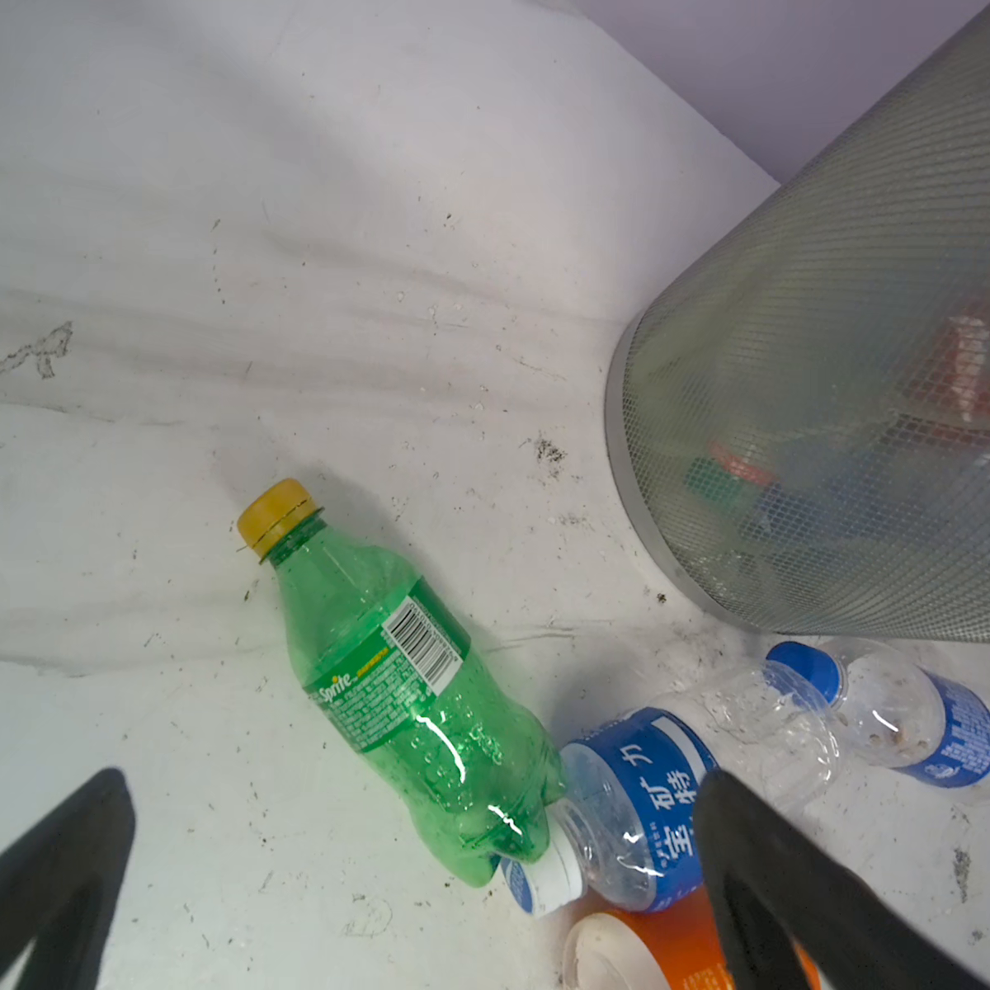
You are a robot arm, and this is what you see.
Input: The orange bottle at pixel (643, 955) sideways from the fingers: how far?
Output: right: 0.087 meters
Input: The bin at pixel (926, 386) sideways from the fingers: how far?
Output: right: 0.165 meters
Input: According to the camera on the gripper, do we move up or down to point at the orange bottle at pixel (643, 955)?
Output: down
Input: Report the bin at pixel (926, 386)'s offset above or below the gripper's aim line in the gripper frame.
Output: up: 0.035 meters
Input: I need the approach-axis distance from the fingertips to the bin at pixel (926, 386).
Output: 0.109 meters
Input: would 0.034 meters of forward travel leave the gripper short of the orange bottle at pixel (643, 955)
Output: yes
